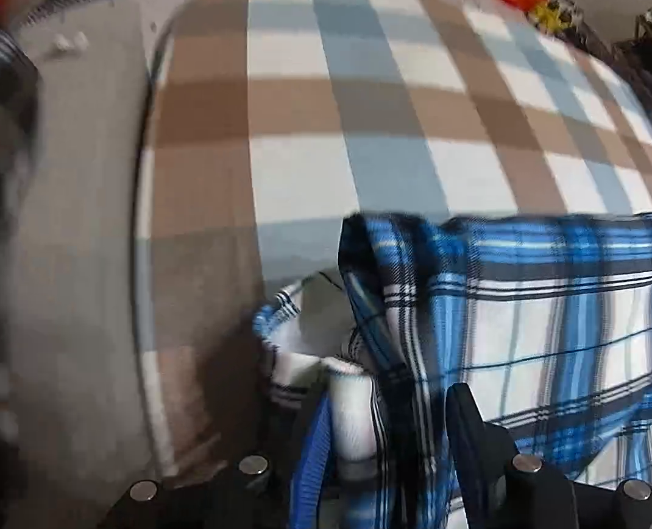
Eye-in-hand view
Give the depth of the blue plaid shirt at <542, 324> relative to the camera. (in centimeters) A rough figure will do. 14
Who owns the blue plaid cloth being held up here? I can't tell from the photo who owns the blue plaid cloth.
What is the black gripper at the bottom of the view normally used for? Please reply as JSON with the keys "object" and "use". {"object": "black gripper", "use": "grasping and moving objects"}
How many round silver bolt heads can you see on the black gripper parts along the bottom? There are four round silver bolt heads along the bottom.
